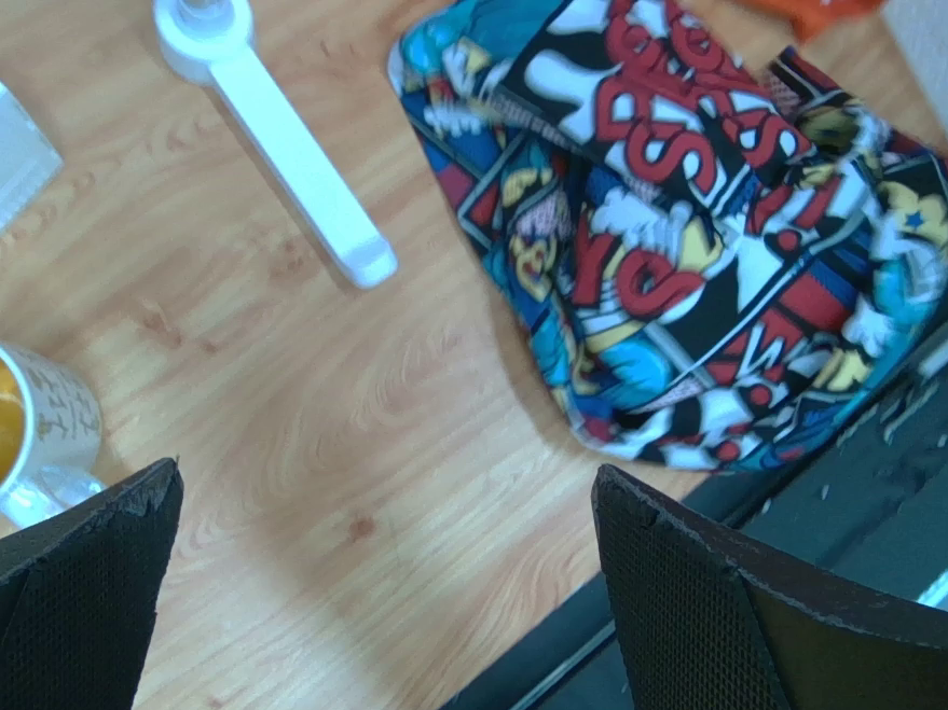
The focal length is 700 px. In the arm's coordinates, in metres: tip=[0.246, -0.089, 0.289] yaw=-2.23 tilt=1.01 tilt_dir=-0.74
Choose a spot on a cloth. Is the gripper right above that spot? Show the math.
Cloth: pixel (708, 219)
Going straight down, the gripper lands at: (332, 483)
Gap right in the picture: about 0.195 m
Gap up in the picture: about 0.141 m
Picture right, in the arm's axes = (cos(yaw), sin(yaw)) = (cos(-2.23), sin(-2.23)) = (-0.612, -0.790)
Picture up, in the arm's axes = (-sin(yaw), cos(yaw)) = (0.790, -0.612)
Move = gap right * picture right + gap up * picture up = 0.195 * (-0.612, -0.790) + 0.141 * (0.790, -0.612) = (-0.008, -0.240) m
Goal = tip + move = (0.246, -0.089) + (-0.008, -0.240) = (0.238, -0.329) m
Length of the move = sqrt((-0.008)^2 + (-0.240)^2) = 0.240 m
Lined up (within 0.02 m)? 0.240 >= 0.02, so no
